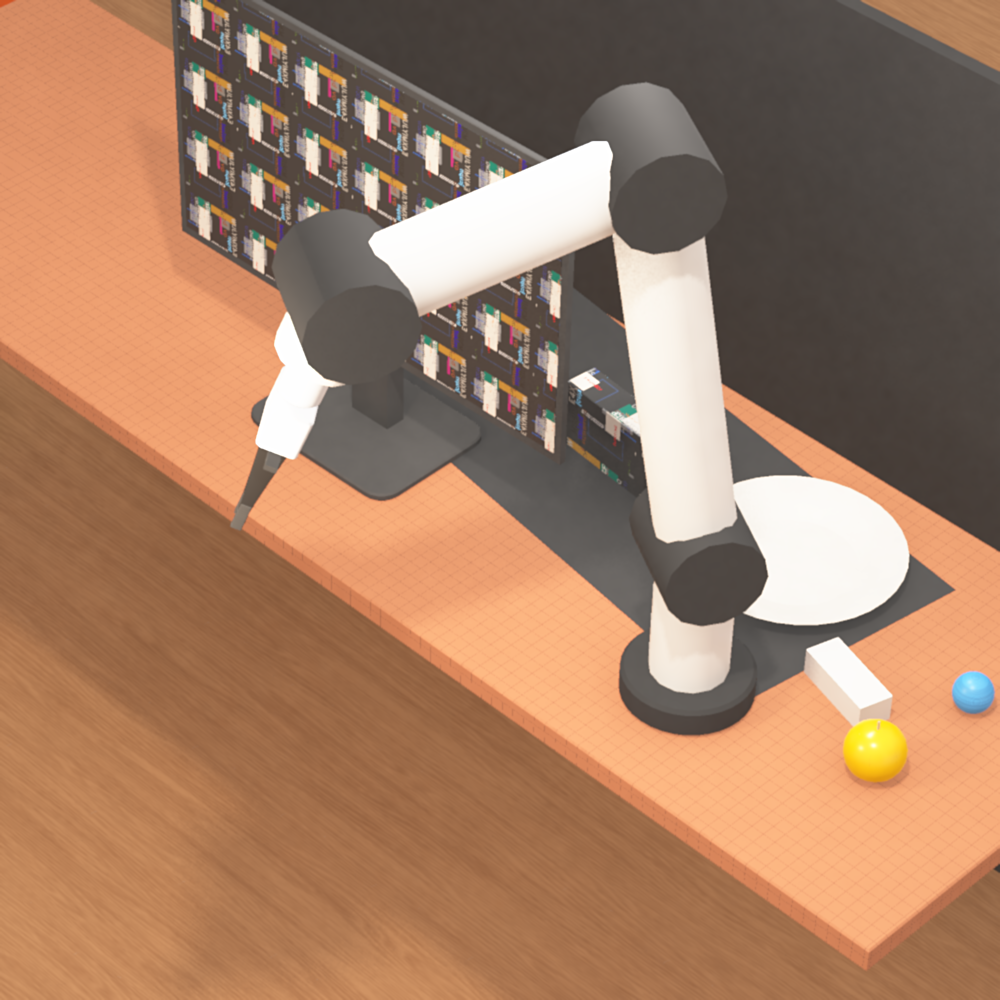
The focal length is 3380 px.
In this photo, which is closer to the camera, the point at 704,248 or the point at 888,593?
the point at 704,248

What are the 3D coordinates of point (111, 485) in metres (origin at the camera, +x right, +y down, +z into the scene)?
(-0.551, -0.021, 4.802)

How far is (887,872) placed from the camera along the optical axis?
324.1 cm

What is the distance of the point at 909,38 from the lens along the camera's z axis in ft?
12.159

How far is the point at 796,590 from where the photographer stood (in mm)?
3541

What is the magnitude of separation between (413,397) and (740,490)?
39.1 cm

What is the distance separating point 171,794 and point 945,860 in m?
1.376

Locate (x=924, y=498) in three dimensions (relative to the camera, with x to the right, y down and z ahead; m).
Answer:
(0.507, -0.002, 4.039)

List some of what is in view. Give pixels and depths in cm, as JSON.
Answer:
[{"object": "block", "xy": [847, 682], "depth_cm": 339.6}, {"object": "monitor", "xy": [391, 162], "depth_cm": 346.9}]

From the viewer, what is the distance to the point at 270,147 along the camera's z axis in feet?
11.841

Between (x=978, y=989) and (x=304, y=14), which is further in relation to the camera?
(x=304, y=14)

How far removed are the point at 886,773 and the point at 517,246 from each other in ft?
2.338

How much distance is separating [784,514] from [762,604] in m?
0.152

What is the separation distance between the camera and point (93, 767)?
437.0cm

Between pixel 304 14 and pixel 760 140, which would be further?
pixel 304 14

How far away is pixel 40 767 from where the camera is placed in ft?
14.331

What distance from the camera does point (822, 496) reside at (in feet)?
11.942

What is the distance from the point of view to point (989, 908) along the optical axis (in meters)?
4.217
